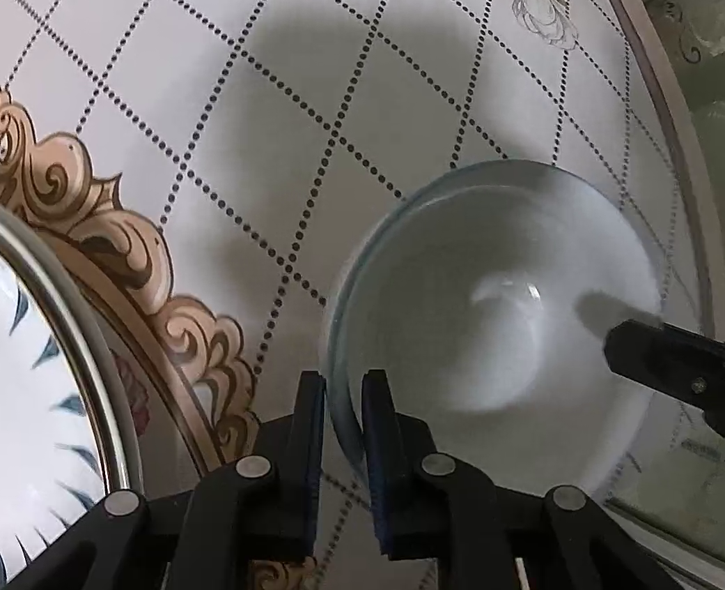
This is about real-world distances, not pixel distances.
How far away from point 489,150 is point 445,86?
3.9cm

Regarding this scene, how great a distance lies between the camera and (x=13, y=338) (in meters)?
0.125

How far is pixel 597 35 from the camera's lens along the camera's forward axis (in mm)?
219

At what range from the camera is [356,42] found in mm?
181

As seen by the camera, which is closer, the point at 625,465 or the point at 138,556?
the point at 138,556

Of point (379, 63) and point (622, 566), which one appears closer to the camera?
point (622, 566)

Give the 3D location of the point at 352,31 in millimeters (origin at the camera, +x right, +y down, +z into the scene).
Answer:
(-3, -128, 180)

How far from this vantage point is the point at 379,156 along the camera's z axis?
18.5 centimetres

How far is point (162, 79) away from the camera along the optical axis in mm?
161

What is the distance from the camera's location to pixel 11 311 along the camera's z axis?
122 millimetres

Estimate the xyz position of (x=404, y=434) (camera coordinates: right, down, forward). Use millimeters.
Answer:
(10, 31, 92)

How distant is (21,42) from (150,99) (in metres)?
0.095

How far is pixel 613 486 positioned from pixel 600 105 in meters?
0.242

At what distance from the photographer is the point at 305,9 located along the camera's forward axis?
0.573ft

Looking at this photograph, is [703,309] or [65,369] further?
[703,309]

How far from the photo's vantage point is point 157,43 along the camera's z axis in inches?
6.25

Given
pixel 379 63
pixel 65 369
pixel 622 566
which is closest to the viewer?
pixel 622 566

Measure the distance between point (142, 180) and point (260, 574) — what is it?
0.193 metres

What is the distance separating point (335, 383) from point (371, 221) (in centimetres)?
9.2

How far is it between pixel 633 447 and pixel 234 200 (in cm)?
27.9

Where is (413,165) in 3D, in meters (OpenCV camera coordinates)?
(0.024, -0.059, 0.189)

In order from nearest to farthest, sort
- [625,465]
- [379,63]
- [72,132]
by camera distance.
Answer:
[72,132]
[379,63]
[625,465]

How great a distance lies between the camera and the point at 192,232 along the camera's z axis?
167mm
